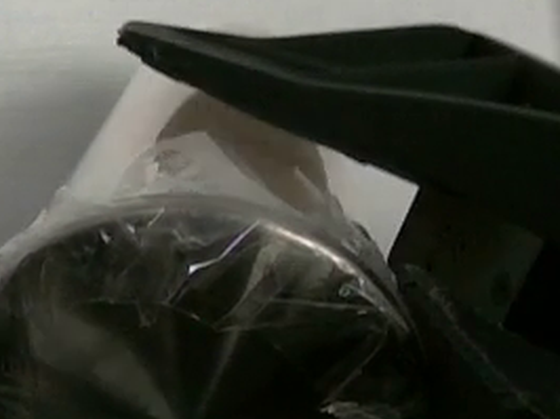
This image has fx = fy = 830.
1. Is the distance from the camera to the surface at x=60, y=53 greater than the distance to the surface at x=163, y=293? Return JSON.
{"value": true}
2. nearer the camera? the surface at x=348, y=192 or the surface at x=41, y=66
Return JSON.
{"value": "surface at x=41, y=66"}
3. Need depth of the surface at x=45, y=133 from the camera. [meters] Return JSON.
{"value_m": 0.355}
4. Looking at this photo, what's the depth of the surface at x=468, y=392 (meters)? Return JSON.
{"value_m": 0.100}
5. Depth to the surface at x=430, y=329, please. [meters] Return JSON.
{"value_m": 0.117}
